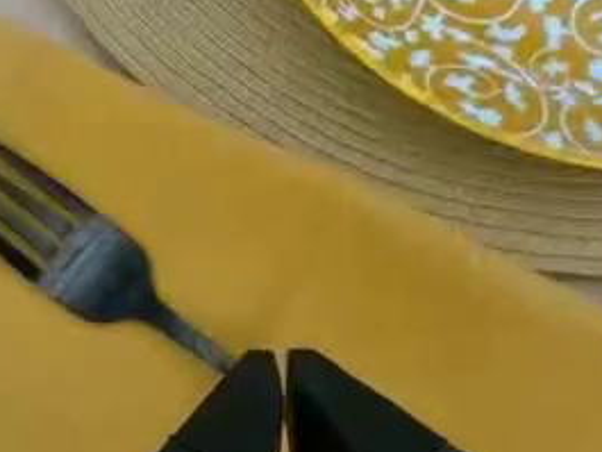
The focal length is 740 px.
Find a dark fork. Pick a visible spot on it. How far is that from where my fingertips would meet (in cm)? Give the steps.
Where the fingertips would meet: at (267, 395), depth ≈ 11.0 cm
Dark fork: at (64, 246), depth ≈ 19.7 cm
Forward = object depth - fingertip depth = 19.7 - 11.0 = 8.7 cm
Right of the fingertips ≈ -4.6 cm
Down from the fingertips ≈ -2.4 cm
Straight-line distance = √(forward² + right² + down²) = √(8.7² + (-4.6)² + (-2.4)²) = 10.1 cm
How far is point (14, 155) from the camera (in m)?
0.201
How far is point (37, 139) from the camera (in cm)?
20.2
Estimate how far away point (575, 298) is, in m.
0.187
